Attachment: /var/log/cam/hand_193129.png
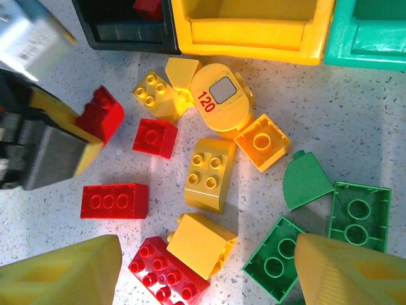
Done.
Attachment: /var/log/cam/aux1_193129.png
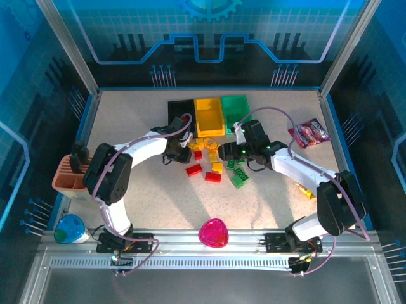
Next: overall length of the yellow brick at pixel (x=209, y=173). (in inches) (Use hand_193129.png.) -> ~2.4in
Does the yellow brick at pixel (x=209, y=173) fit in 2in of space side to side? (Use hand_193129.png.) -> yes
